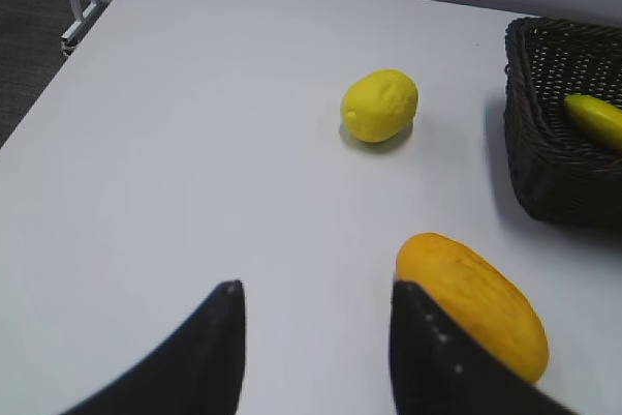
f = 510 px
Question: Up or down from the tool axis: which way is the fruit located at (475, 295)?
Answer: down

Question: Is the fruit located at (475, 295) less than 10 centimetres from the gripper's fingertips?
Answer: no

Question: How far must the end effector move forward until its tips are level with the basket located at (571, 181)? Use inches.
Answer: 10.0 inches

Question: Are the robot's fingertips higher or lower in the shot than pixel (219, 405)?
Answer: higher

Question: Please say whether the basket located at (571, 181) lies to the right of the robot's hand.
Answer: yes

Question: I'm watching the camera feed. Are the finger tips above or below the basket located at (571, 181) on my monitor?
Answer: below

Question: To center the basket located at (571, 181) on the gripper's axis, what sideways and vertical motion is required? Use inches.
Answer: right 7.5 inches, down 2.3 inches

